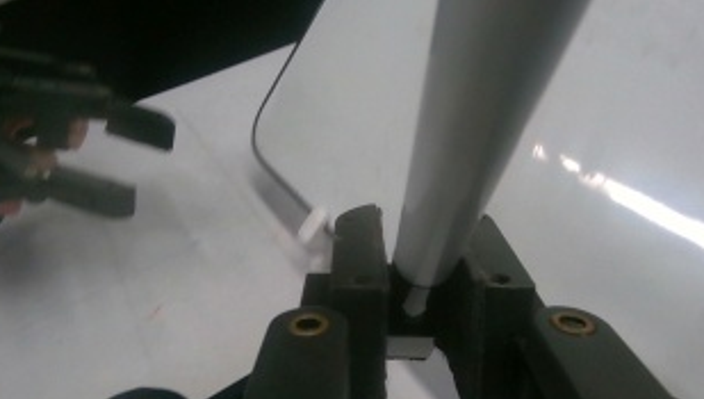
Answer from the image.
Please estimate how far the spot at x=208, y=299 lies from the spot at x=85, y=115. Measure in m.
0.133
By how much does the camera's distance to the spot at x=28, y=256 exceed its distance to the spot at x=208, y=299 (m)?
0.054
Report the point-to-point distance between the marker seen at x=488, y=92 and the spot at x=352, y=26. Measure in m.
0.277
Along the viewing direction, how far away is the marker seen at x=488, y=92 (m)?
0.048
